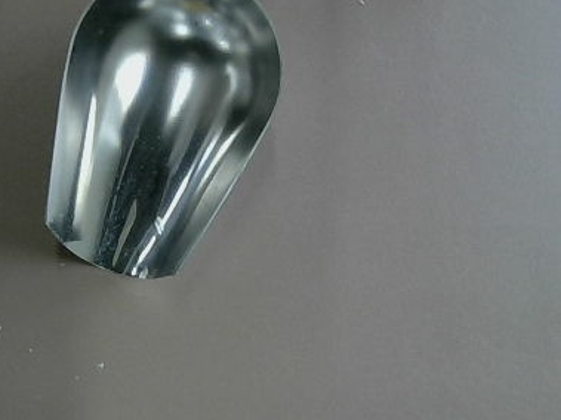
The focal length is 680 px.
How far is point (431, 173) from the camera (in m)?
0.351
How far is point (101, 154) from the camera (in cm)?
31.9
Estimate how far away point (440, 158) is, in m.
0.351
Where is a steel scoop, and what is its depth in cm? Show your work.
Location: (165, 160)
Opposite edges: (68, 49), (279, 84)
Span in pixels = √((279 - 68)² + (84 - 49)²) = 214 px
Physical span ≈ 9.6 cm
Depth = focal length × physical span / span in pixels = 680 × 9.6 / 214 = 30.5 cm
